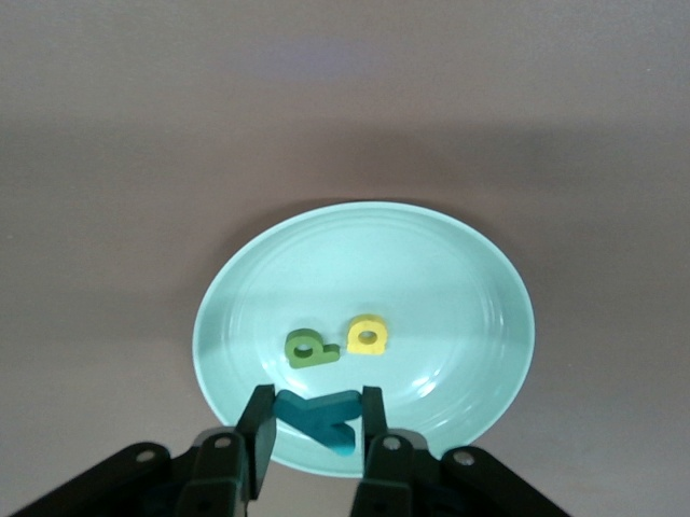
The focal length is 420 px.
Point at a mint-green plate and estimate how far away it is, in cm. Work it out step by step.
Pixel: (401, 263)
Edges: (204, 297), (533, 347)
Apparent size = sqrt((533 - 204)^2 + (347 - 297)^2) = 333 px
Physical size ≈ 18.9 cm
Distance from the camera = focal length * physical size / apparent size = 420 * 18.9 / 333 = 23.8 cm
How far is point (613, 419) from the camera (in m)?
0.312
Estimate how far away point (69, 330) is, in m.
0.256
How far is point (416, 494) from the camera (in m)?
0.105
